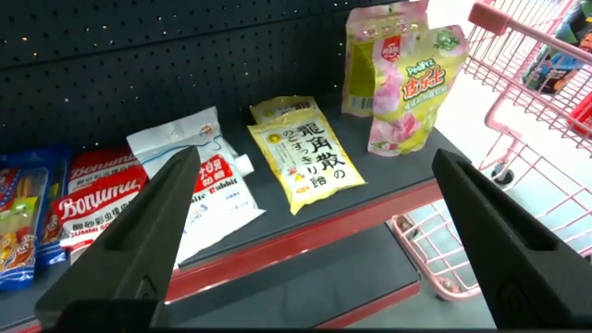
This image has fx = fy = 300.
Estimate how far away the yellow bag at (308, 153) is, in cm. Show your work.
True span ≈ 13.0 cm
Edge pixels: (272, 172), (338, 139)
Span in pixels = √((338 − 272)² + (172 − 139)²) = 74 px
Distance from the camera = focal length × true span / span in pixels = 300 × 13.0 / 74 = 52.7 cm
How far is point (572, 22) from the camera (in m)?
0.461
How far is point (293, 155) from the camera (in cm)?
49.5
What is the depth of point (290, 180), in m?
0.467
